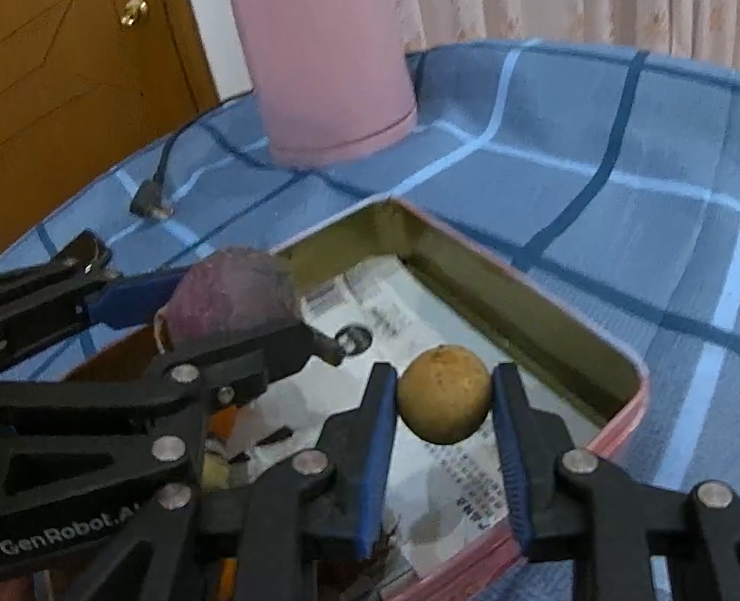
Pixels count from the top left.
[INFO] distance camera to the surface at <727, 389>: 13.4 cm
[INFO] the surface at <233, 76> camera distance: 94.7 cm
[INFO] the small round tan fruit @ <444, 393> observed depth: 10.6 cm
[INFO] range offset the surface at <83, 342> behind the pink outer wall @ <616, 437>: 15.0 cm
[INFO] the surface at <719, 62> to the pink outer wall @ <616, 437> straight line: 171.9 cm
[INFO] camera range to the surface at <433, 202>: 27.4 cm
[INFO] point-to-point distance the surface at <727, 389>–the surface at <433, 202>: 19.8 cm
